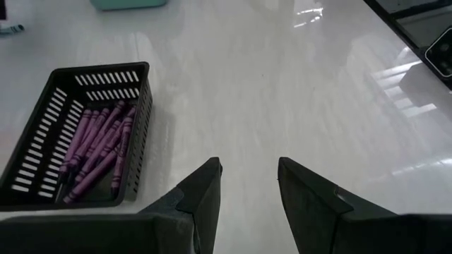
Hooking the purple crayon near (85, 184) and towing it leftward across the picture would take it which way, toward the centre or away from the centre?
Away from the centre

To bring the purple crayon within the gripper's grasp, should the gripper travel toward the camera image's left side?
Yes

